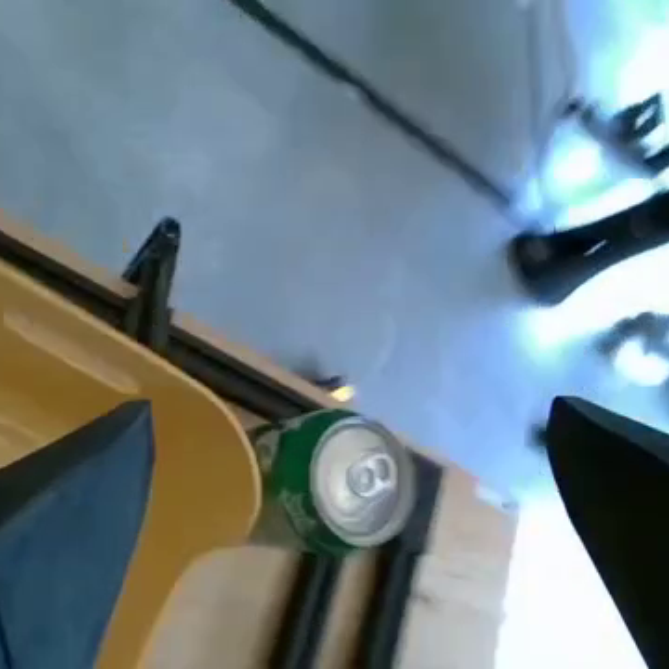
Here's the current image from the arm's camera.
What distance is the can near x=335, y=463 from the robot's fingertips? About 159 millimetres from the can near x=335, y=463.
